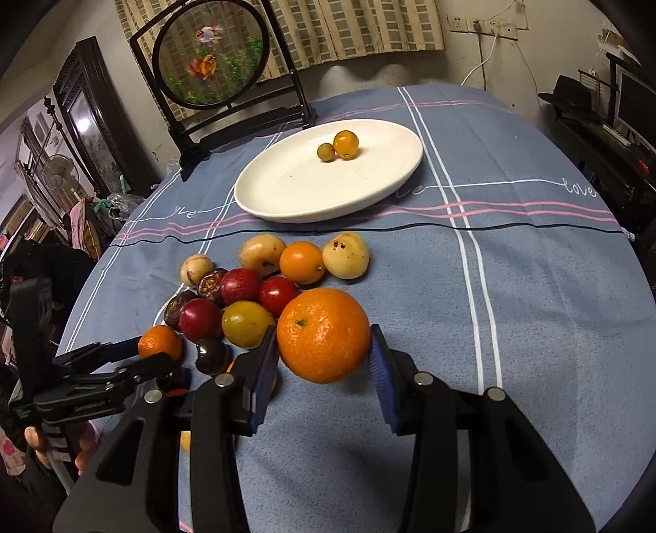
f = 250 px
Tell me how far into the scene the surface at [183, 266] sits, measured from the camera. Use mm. 256
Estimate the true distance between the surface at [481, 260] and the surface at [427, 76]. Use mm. 1081
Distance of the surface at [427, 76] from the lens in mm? 794
